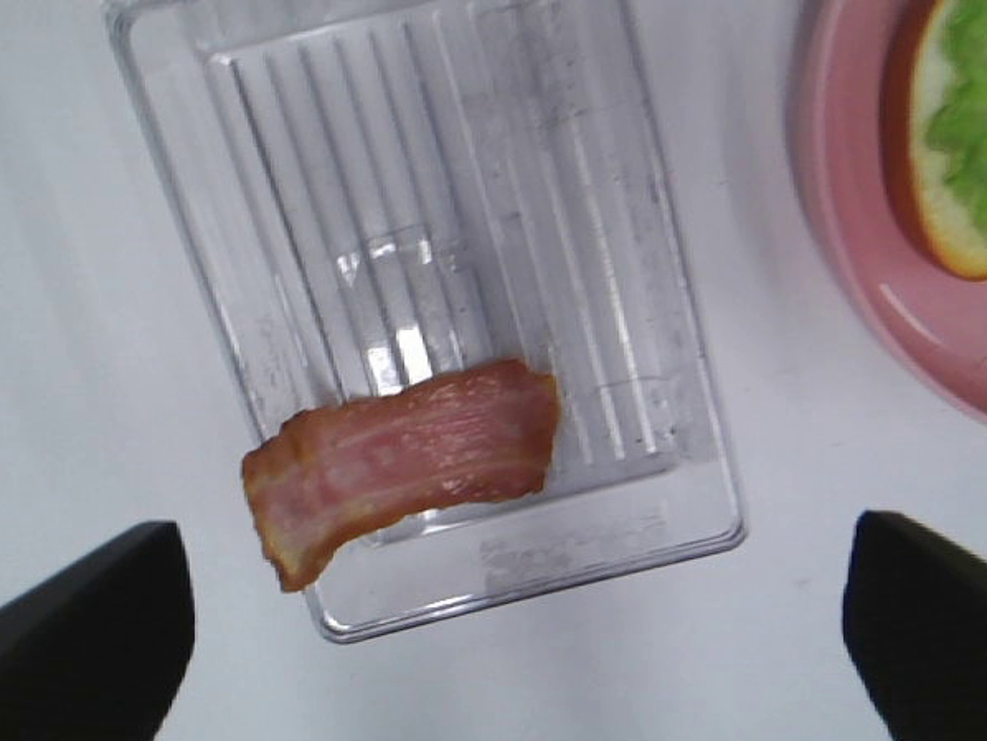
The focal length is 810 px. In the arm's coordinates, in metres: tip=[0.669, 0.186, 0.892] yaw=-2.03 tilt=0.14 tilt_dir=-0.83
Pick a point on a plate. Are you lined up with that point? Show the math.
Plate: pixel (974, 337)
Going straight down, the gripper lands at: (485, 346)
Error right in the picture: about 0.166 m
Error up in the picture: about 0.006 m
Picture right, in the arm's axes = (cos(yaw), sin(yaw)) = (cos(-2.03), sin(-2.03)) = (-0.443, -0.896)
Picture up, in the arm's axes = (-sin(yaw), cos(yaw)) = (0.896, -0.443)
Move = error right * picture right + error up * picture up = 0.166 * (-0.443, -0.896) + 0.006 * (0.896, -0.443) = (-0.068, -0.151) m
Goal = tip + move = (0.669, 0.186) + (-0.068, -0.151) = (0.601, 0.035) m
Distance to move = sqrt((-0.068)^2 + (-0.151)^2) = 0.166 m
Lined up (within 0.02 m)? 0.166 >= 0.02, so no
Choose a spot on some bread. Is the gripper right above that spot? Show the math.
Bread: pixel (968, 75)
Going straight down, the gripper lands at: (485, 346)
Error right in the picture: about 0.138 m
Error up in the picture: about 0.088 m
Picture right, in the arm's axes = (cos(yaw), sin(yaw)) = (cos(-2.03), sin(-2.03)) = (-0.443, -0.896)
Picture up, in the arm's axes = (-sin(yaw), cos(yaw)) = (0.896, -0.443)
Move = error right * picture right + error up * picture up = 0.138 * (-0.443, -0.896) + 0.088 * (0.896, -0.443) = (0.018, -0.163) m
Goal = tip + move = (0.669, 0.186) + (0.018, -0.163) = (0.687, 0.023) m
Distance to move = sqrt(0.018^2 + (-0.163)^2) = 0.164 m
Lined up (within 0.02 m)? 0.164 >= 0.02, so no
